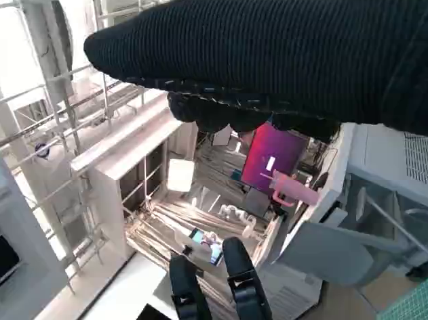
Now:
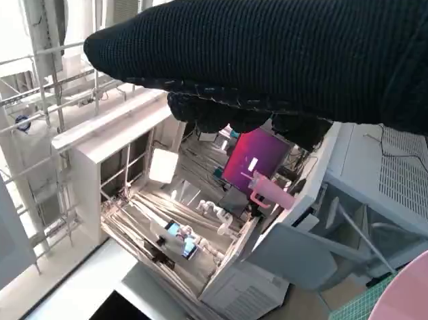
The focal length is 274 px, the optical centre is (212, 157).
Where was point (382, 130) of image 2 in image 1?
hidden
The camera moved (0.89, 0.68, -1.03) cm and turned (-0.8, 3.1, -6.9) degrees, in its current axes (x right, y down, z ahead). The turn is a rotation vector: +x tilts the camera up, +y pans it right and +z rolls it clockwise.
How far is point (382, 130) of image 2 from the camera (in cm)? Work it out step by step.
In image 1: hidden, so can't triangulate
Depth ≈ 144.1 cm
